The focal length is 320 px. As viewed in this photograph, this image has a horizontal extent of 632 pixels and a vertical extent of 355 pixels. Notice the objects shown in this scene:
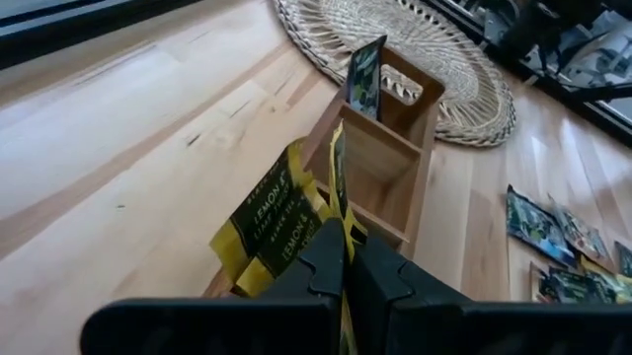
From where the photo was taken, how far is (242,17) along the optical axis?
1.041 ft

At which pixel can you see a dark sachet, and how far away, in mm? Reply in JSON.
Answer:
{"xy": [365, 73], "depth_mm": 235}

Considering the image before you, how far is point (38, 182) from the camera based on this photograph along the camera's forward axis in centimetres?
15.9

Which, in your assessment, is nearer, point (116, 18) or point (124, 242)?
point (124, 242)

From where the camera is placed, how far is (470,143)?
1.136ft

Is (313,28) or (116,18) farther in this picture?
(313,28)

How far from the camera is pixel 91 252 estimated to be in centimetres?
15.1

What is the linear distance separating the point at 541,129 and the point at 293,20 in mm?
388

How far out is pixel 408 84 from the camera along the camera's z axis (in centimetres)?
36.6

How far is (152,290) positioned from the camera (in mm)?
152

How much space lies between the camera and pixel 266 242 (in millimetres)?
126

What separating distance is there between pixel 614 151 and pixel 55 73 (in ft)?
2.459

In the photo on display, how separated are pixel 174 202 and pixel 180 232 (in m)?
0.019

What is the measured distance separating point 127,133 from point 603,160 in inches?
24.97

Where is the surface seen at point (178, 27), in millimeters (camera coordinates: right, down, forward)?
(-119, -131, 269)

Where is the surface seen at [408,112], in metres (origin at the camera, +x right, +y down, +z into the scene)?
(0.081, -0.061, 0.286)

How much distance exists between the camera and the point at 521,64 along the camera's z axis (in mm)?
557

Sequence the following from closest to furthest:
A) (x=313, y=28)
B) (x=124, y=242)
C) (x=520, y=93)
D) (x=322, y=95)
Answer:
(x=124, y=242), (x=322, y=95), (x=313, y=28), (x=520, y=93)
